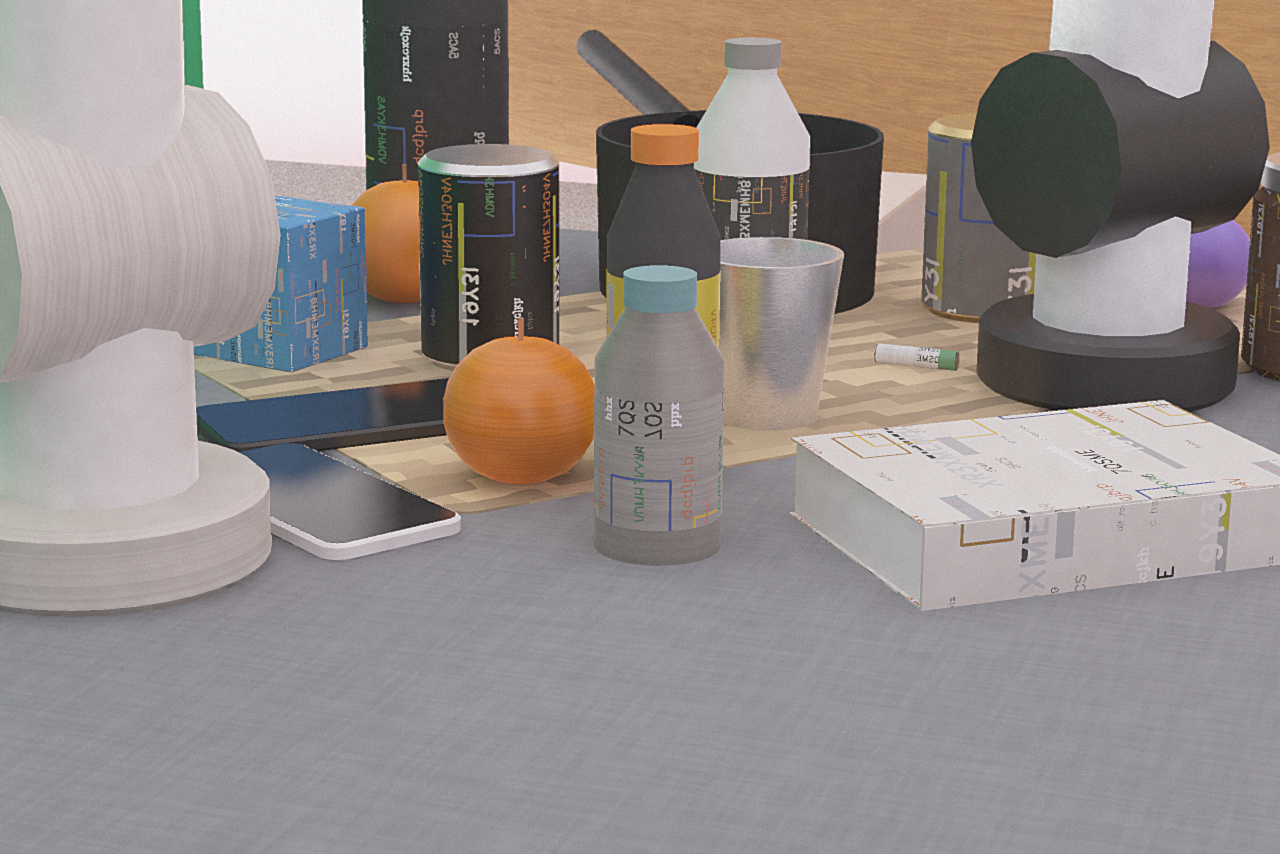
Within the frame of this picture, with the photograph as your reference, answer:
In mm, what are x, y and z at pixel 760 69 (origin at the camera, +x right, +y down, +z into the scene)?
(63, -188, 1315)

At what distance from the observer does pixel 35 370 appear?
95.4cm

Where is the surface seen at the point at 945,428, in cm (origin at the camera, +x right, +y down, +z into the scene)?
(13.4, 0.1, 109.5)

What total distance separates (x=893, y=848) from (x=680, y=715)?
122 mm

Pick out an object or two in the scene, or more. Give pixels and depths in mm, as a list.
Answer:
- phone [344,507]: 1067 mm
- can [487,247]: 1284 mm

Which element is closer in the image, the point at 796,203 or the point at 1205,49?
the point at 1205,49

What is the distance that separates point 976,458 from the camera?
105.2 cm

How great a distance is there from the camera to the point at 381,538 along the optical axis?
1.03 m

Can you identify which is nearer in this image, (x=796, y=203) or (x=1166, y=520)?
(x=1166, y=520)

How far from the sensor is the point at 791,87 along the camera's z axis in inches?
232.36

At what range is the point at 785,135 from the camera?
4.316ft

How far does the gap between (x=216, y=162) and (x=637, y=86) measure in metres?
0.66

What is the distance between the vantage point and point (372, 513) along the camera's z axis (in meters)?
1.06

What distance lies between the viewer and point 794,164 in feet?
4.33

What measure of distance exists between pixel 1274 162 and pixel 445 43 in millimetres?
486

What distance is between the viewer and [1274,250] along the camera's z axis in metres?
1.29

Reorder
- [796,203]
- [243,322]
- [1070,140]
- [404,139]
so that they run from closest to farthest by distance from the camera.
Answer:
[243,322] < [1070,140] < [796,203] < [404,139]

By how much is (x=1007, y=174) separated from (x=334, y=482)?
38.5 centimetres
